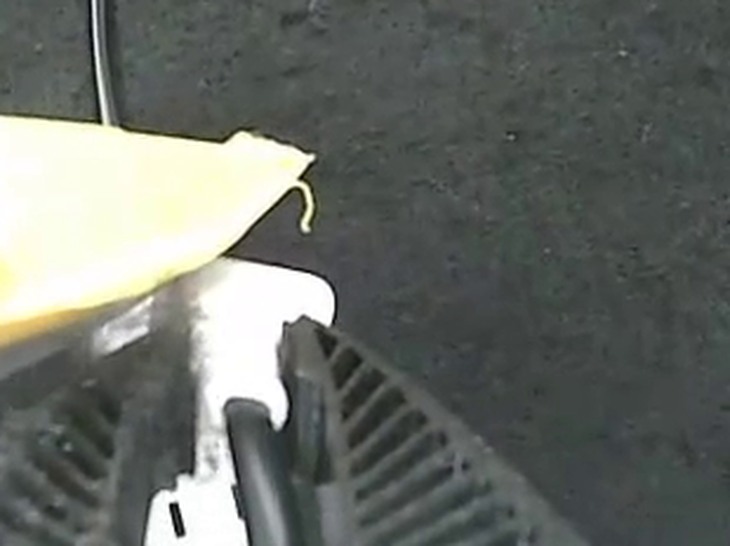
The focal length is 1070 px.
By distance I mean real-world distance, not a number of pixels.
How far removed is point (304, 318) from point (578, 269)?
113mm

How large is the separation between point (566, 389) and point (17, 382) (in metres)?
0.113

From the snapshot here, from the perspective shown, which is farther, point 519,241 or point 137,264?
point 519,241

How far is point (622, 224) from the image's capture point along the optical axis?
23.5 cm

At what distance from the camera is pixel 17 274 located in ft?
0.338

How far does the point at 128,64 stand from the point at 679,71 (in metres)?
0.120

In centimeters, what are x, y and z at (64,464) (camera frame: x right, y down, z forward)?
(-2.8, 1.8, 10.1)

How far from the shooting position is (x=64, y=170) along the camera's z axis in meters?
0.112

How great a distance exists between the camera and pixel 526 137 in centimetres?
23.2

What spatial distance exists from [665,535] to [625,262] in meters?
0.058

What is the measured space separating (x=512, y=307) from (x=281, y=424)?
0.373 feet

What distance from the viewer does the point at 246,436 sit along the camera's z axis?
122 mm

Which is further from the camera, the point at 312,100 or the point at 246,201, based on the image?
the point at 312,100

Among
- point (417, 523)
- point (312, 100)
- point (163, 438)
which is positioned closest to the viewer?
point (417, 523)

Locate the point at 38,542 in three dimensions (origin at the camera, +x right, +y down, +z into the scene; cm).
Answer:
(-2.8, 2.3, 9.2)

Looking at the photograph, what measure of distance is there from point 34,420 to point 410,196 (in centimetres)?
13.0

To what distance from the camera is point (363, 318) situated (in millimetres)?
224

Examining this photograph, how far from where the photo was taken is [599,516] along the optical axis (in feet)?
0.757

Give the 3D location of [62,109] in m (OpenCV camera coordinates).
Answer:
(-0.062, -0.033, 0.214)

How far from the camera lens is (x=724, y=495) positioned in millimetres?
236

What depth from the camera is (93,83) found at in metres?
0.215

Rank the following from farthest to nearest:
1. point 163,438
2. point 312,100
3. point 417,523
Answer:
1. point 312,100
2. point 163,438
3. point 417,523

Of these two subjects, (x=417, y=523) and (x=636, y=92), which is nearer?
(x=417, y=523)
